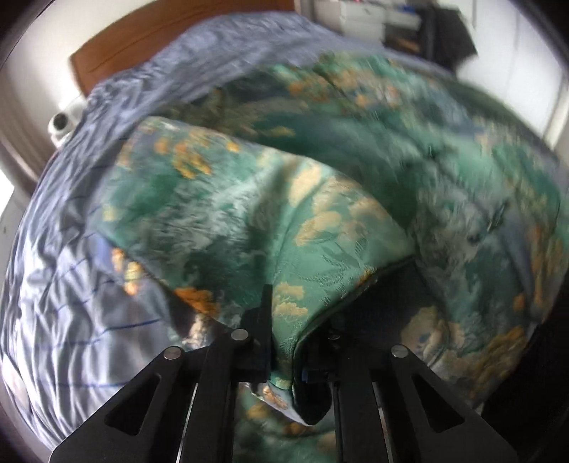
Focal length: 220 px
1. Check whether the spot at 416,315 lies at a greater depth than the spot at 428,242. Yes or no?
no
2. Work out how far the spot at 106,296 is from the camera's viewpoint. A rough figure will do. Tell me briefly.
It's about 16 cm away.
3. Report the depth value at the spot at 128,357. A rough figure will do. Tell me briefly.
Approximately 13 cm.
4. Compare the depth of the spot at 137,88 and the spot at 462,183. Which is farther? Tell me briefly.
Probably the spot at 137,88.
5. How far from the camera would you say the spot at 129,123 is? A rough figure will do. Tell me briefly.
40 cm, roughly.
